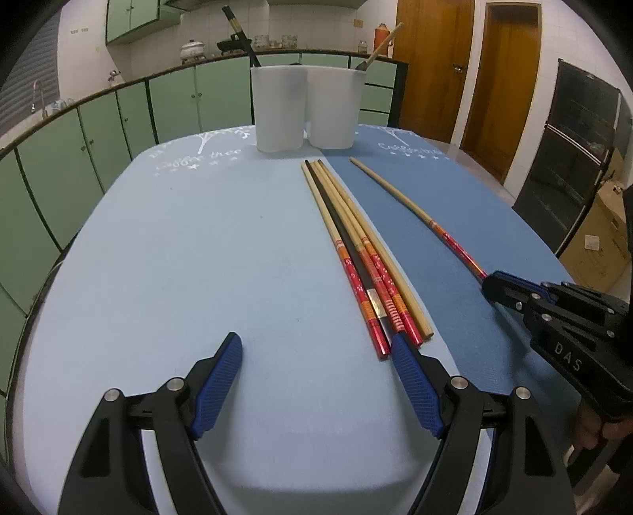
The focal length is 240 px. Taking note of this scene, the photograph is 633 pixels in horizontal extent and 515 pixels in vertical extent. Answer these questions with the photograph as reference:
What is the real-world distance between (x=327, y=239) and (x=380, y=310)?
7.2cm

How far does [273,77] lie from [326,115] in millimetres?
91

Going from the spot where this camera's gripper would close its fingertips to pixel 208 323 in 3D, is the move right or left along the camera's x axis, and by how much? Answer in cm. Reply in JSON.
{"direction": "left", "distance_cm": 6.3}

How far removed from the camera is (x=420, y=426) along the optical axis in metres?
0.094

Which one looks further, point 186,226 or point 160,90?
point 160,90

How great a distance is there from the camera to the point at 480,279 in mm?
163

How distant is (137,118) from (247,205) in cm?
207.0

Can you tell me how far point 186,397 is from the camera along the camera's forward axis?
0.066m

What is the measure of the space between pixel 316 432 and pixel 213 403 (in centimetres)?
4.9

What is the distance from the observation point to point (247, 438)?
0.291ft

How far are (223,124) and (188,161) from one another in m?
1.820

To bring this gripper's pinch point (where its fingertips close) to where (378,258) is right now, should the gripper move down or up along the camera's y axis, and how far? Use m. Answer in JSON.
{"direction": "up", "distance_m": 0.042}

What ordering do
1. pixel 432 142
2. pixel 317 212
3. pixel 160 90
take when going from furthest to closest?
pixel 432 142
pixel 160 90
pixel 317 212

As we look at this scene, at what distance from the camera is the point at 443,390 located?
69 mm

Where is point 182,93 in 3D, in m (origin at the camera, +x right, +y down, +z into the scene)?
(-1.095, -1.431, 1.359)

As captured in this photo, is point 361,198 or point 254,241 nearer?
point 254,241

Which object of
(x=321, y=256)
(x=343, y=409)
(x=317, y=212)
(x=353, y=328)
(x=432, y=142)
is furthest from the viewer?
(x=432, y=142)

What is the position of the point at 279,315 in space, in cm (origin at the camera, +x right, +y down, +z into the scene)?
(-2.1, 2.6, 13.6)

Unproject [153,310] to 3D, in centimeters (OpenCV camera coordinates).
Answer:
(-10.6, 2.7, 13.0)

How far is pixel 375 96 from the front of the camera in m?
1.530

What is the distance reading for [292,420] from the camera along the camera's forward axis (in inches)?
3.81

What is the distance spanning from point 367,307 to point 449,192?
0.216 metres

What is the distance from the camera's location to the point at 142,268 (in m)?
0.153

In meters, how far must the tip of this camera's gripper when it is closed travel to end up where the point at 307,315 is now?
0.012

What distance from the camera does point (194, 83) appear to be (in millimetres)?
1314

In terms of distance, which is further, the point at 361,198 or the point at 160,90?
the point at 160,90

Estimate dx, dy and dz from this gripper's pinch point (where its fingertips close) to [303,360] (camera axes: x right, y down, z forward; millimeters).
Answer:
(-7, 12, -12)
